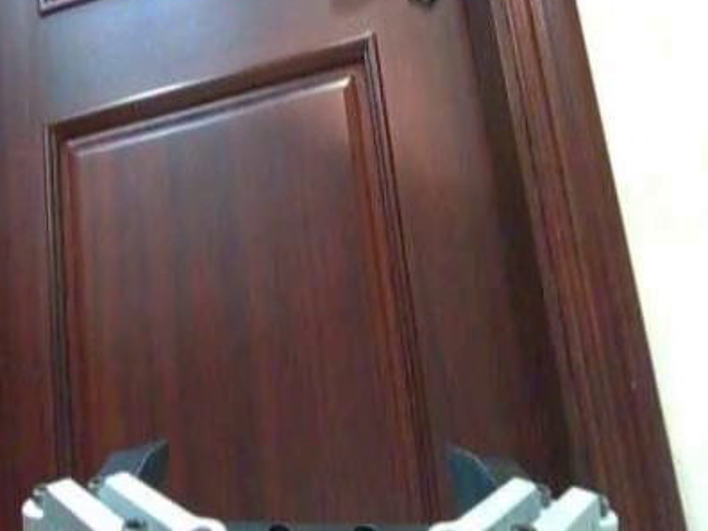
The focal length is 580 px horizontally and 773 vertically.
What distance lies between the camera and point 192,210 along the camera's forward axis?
0.730 m

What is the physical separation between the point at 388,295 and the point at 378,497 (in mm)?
175

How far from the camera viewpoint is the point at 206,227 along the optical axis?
2.382ft

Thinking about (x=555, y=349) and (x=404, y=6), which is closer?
(x=555, y=349)

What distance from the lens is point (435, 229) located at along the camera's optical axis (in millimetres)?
714

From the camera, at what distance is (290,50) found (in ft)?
2.484

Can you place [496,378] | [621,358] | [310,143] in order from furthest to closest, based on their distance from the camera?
[310,143], [496,378], [621,358]

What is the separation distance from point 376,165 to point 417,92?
8.7cm

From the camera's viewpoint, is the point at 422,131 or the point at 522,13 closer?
the point at 522,13

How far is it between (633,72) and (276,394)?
1.517 ft

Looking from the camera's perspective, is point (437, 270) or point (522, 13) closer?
point (522, 13)

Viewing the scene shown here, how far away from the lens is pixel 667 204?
61.1 centimetres

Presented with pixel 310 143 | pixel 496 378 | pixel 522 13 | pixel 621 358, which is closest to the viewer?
pixel 621 358

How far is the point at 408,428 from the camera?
68.3 centimetres

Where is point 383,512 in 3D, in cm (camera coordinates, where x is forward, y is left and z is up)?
(67.1, -3.1, -21.0)

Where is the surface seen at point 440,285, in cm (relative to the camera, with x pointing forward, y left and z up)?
(70.4, -9.9, -1.8)

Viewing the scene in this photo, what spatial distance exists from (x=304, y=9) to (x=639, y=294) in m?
0.464

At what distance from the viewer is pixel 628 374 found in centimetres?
56.0

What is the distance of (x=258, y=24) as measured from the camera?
2.506 ft

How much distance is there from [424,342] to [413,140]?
0.609 feet

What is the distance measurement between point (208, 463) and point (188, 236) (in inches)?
8.39

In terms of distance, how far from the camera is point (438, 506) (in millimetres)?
668

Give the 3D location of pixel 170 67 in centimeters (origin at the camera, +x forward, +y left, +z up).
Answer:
(75.9, 24.6, 19.9)
